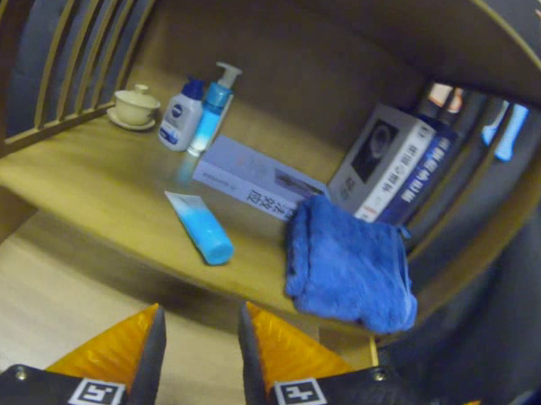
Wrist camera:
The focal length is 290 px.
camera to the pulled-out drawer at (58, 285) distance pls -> 0.289m.
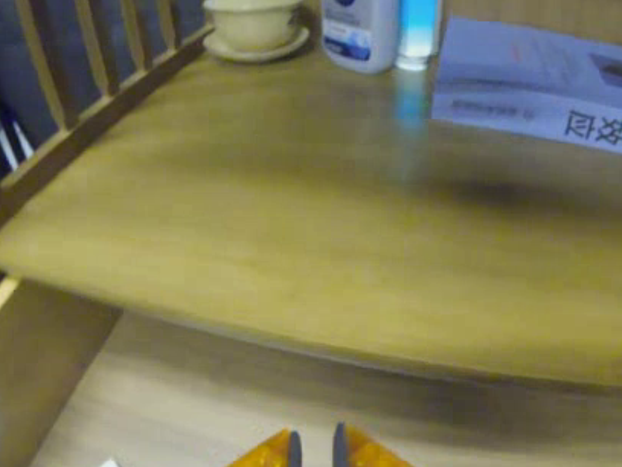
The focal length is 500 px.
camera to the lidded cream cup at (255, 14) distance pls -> 0.352m.
